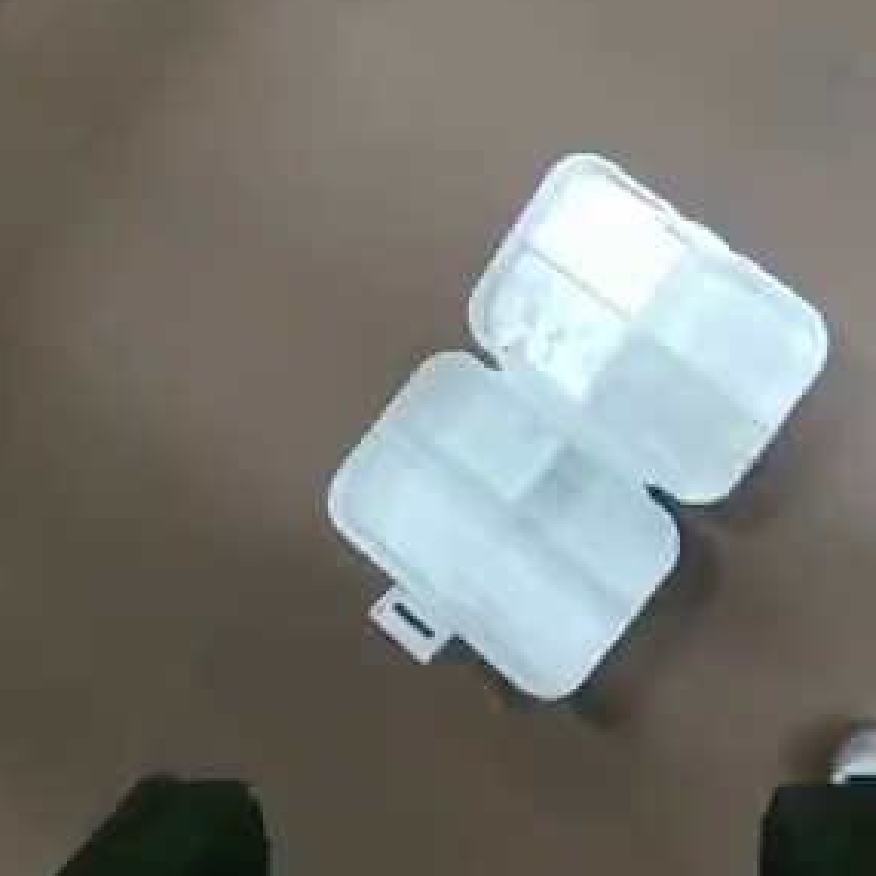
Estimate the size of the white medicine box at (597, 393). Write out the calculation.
Real span ≈ 16.4 cm
Opposite edges: (413, 654), (711, 234)
Span in pixels = √((711 − 413)² + (654 − 234)²) = 515 px
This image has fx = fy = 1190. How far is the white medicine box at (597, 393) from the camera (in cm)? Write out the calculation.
Distance = focal length × real span ÷ span in pixels = 1190 × 16.4 ÷ 515 = 37.9 cm
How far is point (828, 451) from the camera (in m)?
0.385
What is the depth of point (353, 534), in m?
0.400
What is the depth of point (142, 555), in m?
0.449
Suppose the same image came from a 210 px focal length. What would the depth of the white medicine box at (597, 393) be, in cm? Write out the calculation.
Distance = focal length × real span ÷ span in pixels = 210 × 16.4 ÷ 515 = 6.7 cm
